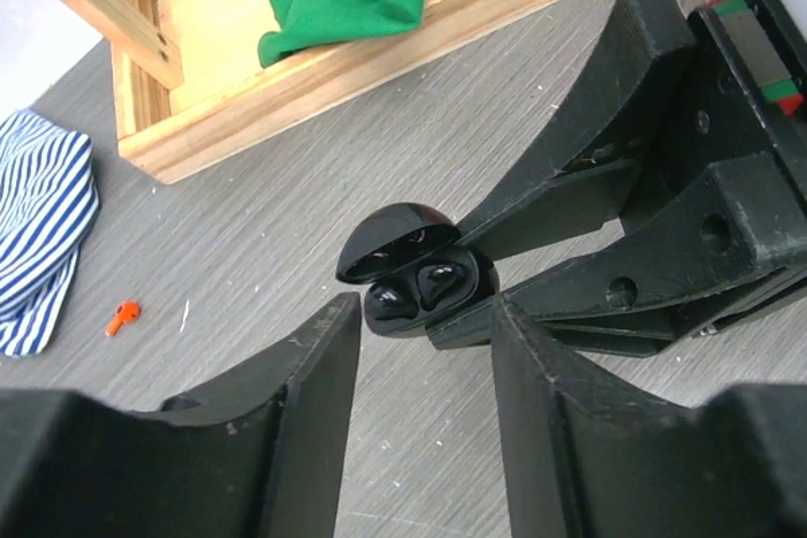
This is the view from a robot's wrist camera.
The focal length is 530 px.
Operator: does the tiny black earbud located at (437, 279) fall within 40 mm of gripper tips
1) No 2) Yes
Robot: 2
